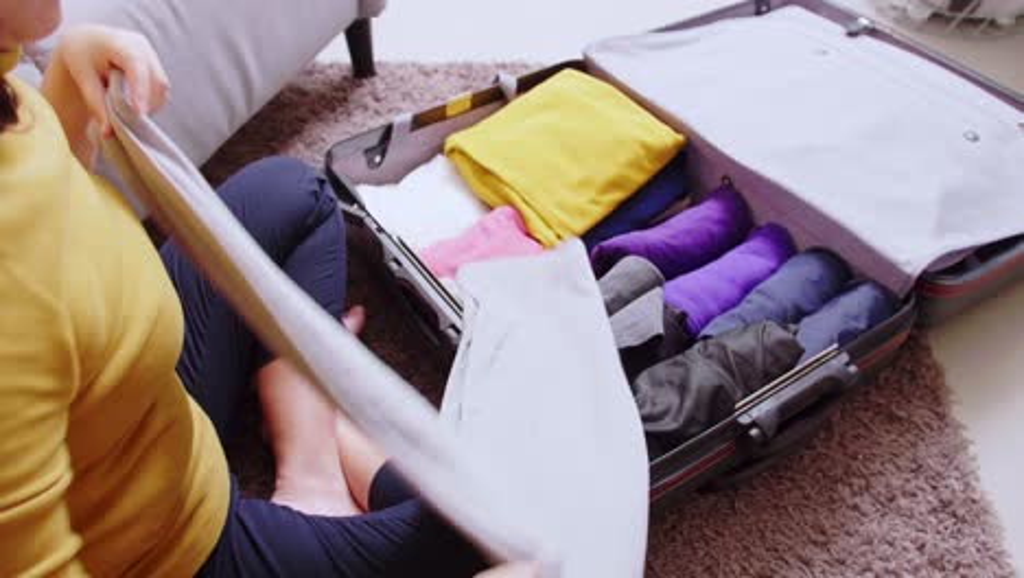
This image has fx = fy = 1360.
wondering how long the suitcase handle at (790,419) is
Use m. -> 0.20
How far into the scene is the pink folded clothing at (482,244), counting from the camera? Use m. -> 1.64
Give me the direct distance from the pink folded clothing at (482,244) to the suitcase handle at (790,419). Use m. -> 0.42
distance from camera to the yellow folded clothing at (563,154)? Use m. -> 1.70
how far away is the grey folded garment at (710,382) from the camera in this shot
Use m. -> 1.44
How long is the yellow folded clothing at (563,154) from one end to the other? Use m. -> 0.28
